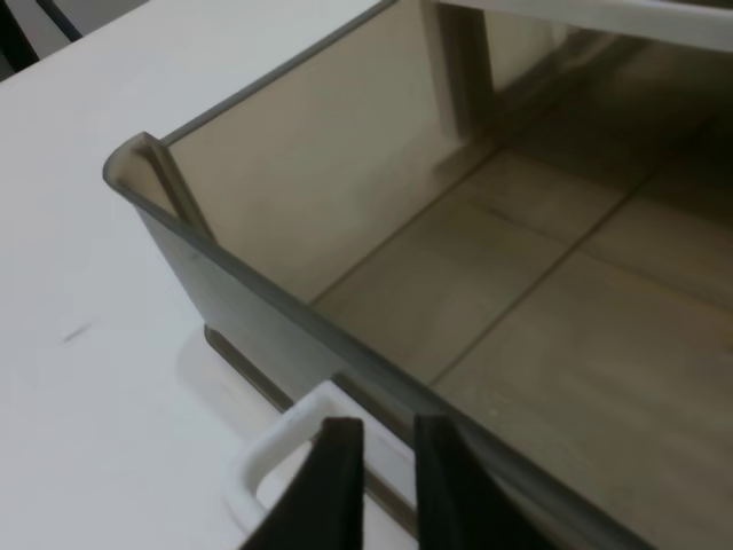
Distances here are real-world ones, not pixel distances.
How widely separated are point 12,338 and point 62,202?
0.291 ft

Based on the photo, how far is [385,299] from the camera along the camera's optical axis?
0.921 ft

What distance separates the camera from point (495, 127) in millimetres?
338

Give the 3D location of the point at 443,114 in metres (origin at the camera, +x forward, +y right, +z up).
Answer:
(0.318, 0.034, 0.074)

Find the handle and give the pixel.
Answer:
(270, 454)

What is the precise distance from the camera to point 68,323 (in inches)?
11.27

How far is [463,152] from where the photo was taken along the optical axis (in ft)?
1.083

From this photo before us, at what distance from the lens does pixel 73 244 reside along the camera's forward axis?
322mm

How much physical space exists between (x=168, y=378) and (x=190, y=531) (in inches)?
2.40

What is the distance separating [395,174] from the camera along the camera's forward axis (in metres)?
0.310

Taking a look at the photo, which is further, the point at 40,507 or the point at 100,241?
the point at 100,241

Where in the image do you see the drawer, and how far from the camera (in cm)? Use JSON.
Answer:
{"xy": [457, 288], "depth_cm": 27.7}

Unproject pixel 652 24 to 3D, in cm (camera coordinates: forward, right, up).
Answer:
(19.8, 8.0, 7.1)

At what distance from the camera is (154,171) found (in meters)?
0.240

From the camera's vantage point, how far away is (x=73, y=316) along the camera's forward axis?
0.946 ft

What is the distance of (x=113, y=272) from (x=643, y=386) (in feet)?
0.708

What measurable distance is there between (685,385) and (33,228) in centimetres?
29.2
